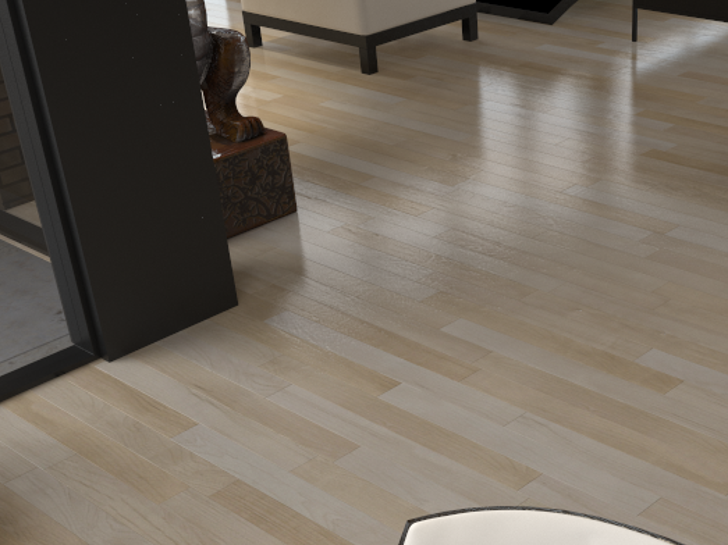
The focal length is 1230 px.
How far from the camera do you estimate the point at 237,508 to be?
9.94 ft

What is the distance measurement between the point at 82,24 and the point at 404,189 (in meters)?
1.71

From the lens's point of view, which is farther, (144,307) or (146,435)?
(144,307)

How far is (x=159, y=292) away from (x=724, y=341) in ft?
5.64

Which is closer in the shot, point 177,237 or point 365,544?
point 365,544

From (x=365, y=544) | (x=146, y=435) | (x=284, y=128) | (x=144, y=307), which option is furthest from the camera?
(x=284, y=128)

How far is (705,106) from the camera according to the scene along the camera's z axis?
554cm

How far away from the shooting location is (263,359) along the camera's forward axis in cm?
373

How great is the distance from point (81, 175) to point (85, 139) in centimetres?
10

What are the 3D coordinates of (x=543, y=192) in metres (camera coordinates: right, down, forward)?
(0.69, -0.31, 4.76)

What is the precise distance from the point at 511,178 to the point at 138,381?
189 centimetres

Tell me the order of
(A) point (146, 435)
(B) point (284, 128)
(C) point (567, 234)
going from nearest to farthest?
(A) point (146, 435) → (C) point (567, 234) → (B) point (284, 128)

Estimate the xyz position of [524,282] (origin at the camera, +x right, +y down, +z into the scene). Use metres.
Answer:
(0.53, 0.03, 4.04)

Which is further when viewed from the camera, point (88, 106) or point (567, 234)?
point (567, 234)

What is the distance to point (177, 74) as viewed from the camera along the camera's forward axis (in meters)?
3.73

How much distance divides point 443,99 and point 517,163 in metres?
0.97

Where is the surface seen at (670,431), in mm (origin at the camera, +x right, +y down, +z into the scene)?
(801, 413, 3143)

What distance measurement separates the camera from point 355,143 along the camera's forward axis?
546cm

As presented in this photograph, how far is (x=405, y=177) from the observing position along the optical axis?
5.04 metres

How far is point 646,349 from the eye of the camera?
11.7 feet

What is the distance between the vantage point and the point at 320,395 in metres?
3.50

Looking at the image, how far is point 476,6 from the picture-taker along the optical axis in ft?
24.3

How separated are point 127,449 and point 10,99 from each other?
1.00 m
